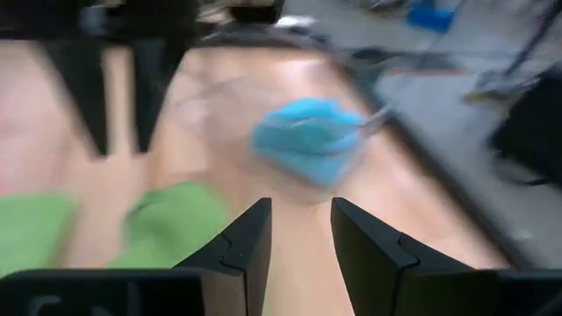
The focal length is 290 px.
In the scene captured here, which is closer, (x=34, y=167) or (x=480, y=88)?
(x=34, y=167)

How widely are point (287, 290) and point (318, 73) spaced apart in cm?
38.6

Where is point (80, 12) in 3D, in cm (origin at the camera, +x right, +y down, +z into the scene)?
(-9.8, -7.3, 14.0)

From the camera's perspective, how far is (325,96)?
17.72 inches

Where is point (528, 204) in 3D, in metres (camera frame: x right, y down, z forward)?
(1.380, 0.243, 1.559)

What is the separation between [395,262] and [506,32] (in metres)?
5.351

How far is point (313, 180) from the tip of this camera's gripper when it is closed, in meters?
0.195

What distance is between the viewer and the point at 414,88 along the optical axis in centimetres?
241.6

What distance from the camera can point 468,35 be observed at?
374.8 cm

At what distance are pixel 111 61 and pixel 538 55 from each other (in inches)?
147.29

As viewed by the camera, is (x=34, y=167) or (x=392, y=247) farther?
(x=34, y=167)

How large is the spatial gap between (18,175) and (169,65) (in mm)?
210

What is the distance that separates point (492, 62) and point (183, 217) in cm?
395.0

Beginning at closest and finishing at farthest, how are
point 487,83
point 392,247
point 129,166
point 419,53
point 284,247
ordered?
point 392,247
point 284,247
point 129,166
point 487,83
point 419,53

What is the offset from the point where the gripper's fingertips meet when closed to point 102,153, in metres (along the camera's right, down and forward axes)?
(-0.104, -0.022, 0.041)

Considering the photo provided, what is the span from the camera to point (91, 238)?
8.90 inches

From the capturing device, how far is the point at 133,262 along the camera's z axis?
0.187m

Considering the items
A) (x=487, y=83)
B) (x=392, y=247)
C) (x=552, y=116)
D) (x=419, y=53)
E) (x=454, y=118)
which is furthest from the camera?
(x=419, y=53)

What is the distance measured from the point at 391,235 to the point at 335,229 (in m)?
0.028

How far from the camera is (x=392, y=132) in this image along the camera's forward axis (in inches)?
15.85

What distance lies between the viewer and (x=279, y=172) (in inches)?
12.20

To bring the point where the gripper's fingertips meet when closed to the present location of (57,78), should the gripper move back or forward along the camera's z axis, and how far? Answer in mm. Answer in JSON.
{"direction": "forward", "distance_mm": 23}

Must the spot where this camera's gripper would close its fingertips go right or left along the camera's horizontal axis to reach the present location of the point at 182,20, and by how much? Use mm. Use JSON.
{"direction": "left", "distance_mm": 57}

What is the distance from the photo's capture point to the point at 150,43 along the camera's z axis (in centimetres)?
14.2

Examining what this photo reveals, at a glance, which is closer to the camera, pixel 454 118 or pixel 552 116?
pixel 552 116

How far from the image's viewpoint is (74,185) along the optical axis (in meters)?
0.258

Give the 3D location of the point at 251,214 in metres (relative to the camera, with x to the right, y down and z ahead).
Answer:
(-0.008, 0.017, 0.088)
